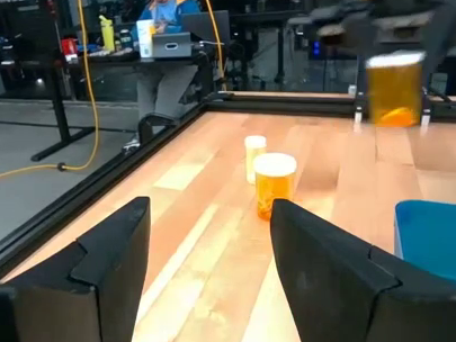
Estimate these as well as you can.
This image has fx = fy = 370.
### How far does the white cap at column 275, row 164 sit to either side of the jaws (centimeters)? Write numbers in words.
nine centimetres right

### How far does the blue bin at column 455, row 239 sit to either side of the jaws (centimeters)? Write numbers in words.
twenty-one centimetres right

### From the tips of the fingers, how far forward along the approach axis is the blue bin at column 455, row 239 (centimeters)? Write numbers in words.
sixteen centimetres

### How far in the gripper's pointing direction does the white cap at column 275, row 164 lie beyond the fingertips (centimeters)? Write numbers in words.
twenty-seven centimetres

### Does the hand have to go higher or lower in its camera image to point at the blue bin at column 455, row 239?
down

